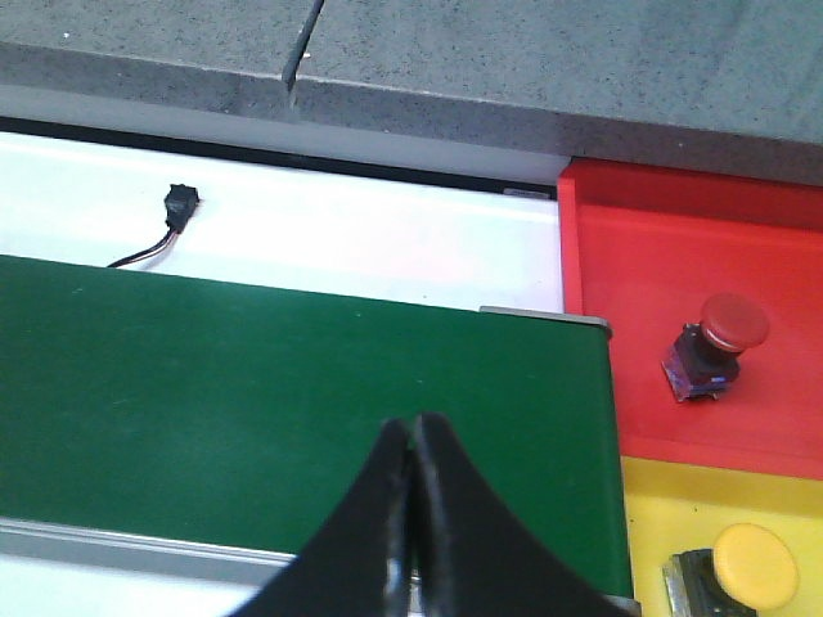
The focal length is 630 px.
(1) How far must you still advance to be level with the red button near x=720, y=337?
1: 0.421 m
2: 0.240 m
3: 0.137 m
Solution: 2
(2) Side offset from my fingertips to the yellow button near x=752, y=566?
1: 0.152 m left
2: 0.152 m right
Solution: 2
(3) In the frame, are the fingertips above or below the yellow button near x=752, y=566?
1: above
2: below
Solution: 1
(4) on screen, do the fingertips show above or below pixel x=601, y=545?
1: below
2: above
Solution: 2
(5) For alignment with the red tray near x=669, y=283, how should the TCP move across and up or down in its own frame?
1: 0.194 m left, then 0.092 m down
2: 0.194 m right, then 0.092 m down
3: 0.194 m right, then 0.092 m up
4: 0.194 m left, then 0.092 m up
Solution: 2
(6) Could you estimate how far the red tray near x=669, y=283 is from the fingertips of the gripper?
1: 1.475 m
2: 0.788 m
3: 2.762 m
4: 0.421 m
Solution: 4
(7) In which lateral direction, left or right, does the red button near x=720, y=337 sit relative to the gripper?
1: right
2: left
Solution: 1
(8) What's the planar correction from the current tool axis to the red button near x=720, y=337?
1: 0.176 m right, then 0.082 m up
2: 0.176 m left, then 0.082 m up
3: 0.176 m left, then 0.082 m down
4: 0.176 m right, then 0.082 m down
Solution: 4
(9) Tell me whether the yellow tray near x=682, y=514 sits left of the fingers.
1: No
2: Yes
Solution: 1
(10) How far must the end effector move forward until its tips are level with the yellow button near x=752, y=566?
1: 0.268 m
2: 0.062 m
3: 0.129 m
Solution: 3
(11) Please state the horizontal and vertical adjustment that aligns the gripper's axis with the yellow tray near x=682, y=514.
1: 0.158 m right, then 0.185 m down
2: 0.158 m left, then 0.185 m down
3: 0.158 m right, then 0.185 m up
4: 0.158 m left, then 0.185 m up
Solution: 1
